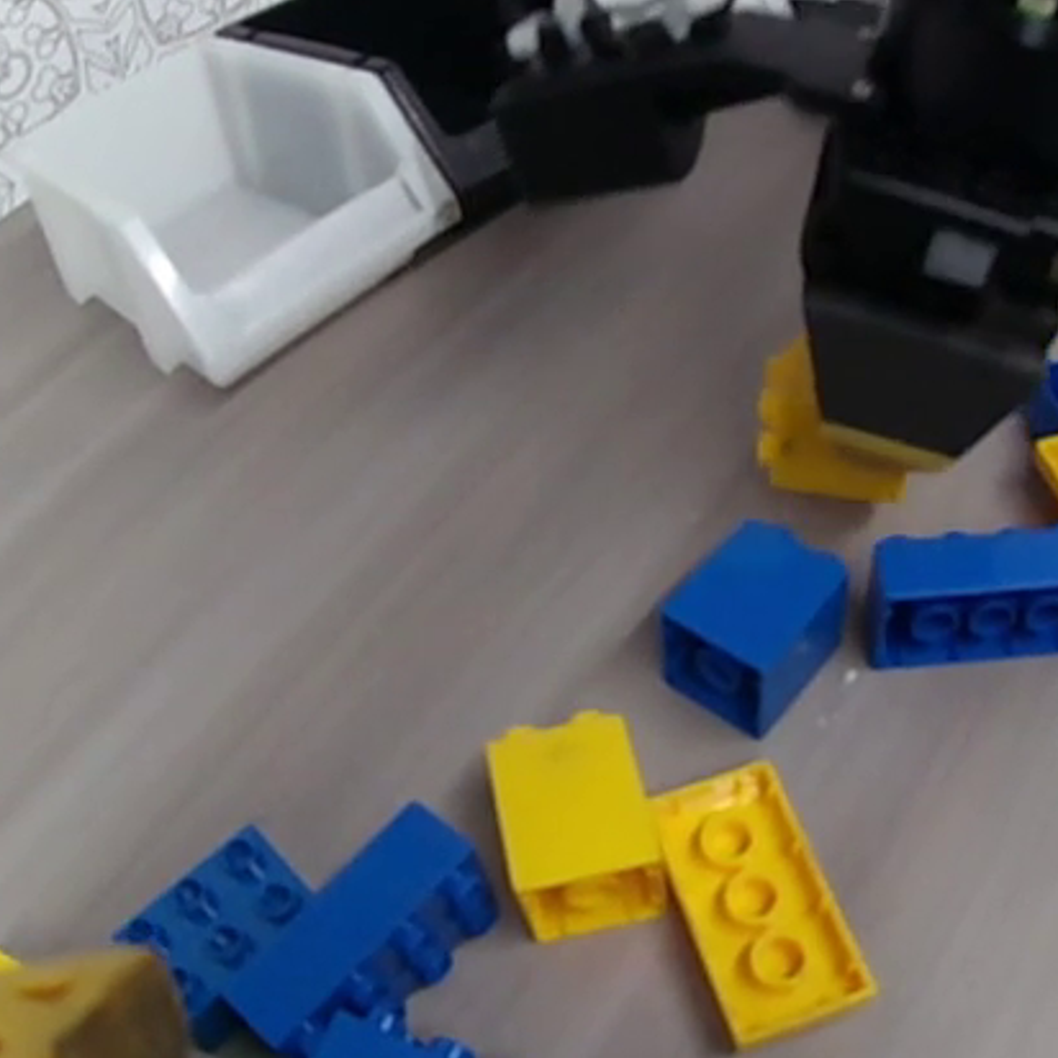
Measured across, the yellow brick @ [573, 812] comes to 3.2 cm.
